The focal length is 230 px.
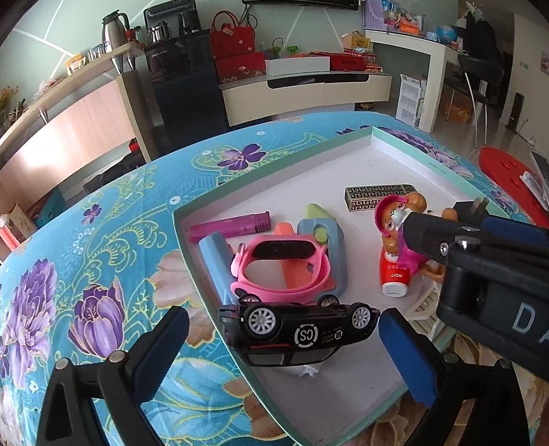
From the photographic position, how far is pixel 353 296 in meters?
0.159

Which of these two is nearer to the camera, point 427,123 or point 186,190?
point 186,190

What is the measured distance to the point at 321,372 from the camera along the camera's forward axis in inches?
4.88

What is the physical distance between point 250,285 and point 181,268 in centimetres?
10.8

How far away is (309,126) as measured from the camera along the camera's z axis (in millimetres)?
359

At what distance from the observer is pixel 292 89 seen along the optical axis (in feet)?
3.926

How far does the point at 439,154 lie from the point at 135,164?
1315mm

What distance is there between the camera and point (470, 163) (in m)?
0.272

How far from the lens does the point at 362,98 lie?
4.712 feet

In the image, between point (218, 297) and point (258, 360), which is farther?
point (218, 297)

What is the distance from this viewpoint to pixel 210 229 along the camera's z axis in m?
0.214

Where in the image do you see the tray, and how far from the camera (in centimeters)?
(377, 386), 11.1 centimeters

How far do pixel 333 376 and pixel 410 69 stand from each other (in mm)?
2708

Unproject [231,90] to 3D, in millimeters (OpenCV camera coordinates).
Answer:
(-233, -717, 1070)

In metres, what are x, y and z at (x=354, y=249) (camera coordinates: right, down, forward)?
(0.069, 0.023, 0.188)

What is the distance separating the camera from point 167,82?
34.44 inches

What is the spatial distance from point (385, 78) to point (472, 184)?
1667mm

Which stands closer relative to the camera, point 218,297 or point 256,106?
point 218,297
